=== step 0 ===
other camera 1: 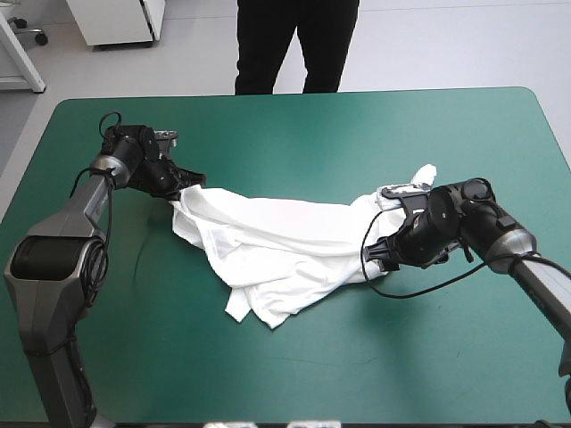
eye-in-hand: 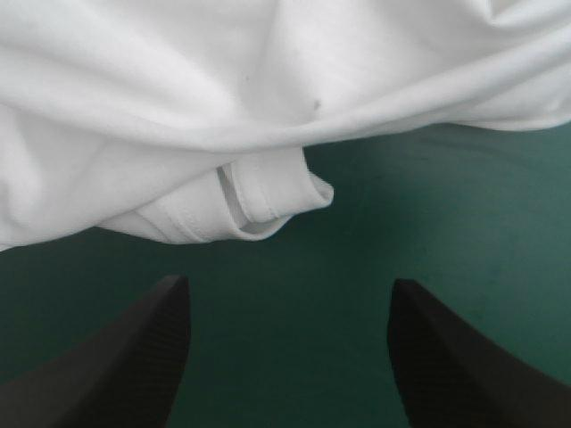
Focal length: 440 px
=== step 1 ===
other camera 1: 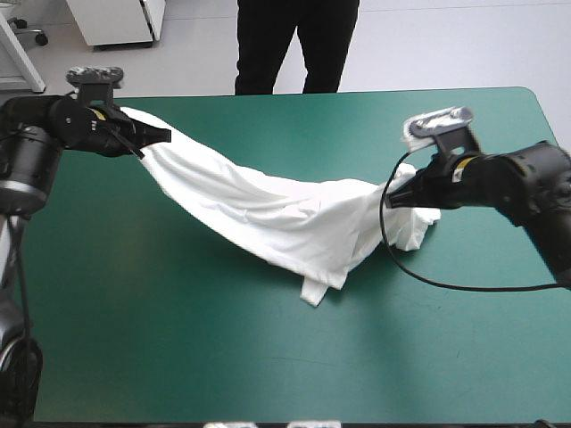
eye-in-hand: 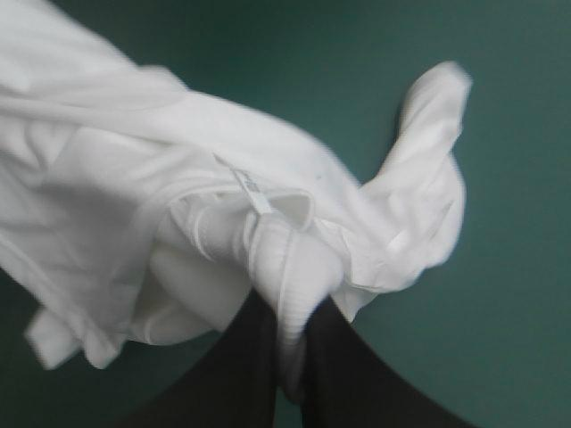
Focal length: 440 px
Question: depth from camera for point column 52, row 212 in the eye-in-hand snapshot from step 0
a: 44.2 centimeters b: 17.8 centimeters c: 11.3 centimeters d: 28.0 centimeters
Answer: b: 17.8 centimeters

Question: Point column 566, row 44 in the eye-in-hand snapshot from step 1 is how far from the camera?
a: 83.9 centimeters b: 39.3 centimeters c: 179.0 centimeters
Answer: b: 39.3 centimeters

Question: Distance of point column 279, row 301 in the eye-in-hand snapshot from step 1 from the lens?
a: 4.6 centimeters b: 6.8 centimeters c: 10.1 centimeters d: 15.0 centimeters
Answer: c: 10.1 centimeters

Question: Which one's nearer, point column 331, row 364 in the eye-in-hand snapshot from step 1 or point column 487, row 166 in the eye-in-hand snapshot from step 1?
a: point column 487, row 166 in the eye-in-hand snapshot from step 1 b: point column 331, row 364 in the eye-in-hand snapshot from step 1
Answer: b: point column 331, row 364 in the eye-in-hand snapshot from step 1

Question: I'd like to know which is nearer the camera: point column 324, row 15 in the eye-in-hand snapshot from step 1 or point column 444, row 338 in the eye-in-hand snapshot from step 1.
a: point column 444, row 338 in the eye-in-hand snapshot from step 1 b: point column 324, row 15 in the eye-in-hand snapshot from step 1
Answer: a: point column 444, row 338 in the eye-in-hand snapshot from step 1

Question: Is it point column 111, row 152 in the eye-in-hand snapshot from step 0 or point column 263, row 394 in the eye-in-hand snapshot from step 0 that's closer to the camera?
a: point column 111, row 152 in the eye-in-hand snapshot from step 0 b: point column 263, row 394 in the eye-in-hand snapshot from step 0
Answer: a: point column 111, row 152 in the eye-in-hand snapshot from step 0

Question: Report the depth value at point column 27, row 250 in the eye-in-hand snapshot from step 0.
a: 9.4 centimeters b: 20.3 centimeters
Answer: b: 20.3 centimeters

